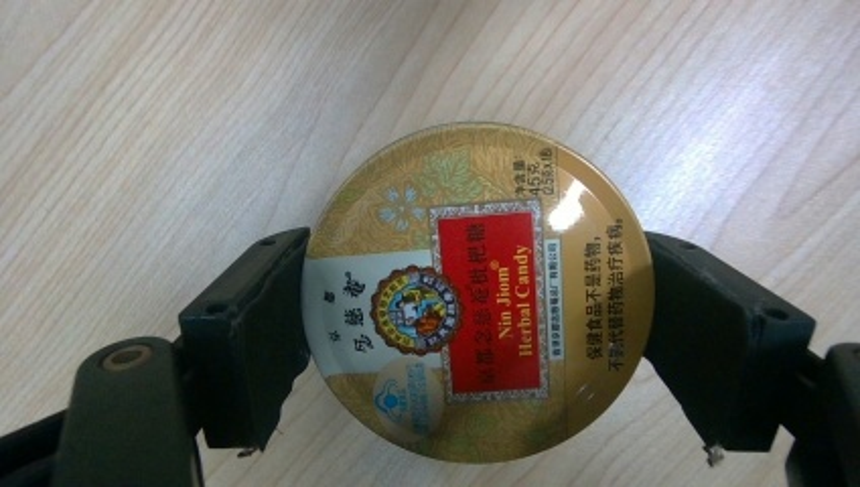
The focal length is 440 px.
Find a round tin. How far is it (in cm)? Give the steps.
Position in the image: (479, 283)
Endpoints: (303, 293), (652, 293)
Size in the image = 652 - 303 = 349 px
Actual size ~ 6.6 cm
Distance = focal length * actual size / size in the image = 440 * 6.6 / 349 = 8.3 cm
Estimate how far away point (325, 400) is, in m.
0.15
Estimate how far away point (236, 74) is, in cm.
14.1
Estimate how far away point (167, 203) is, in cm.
14.6
